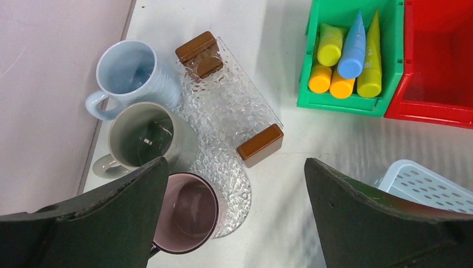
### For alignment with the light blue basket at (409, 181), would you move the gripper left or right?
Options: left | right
right

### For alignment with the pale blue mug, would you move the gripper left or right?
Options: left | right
left

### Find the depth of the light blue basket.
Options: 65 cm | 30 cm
30 cm

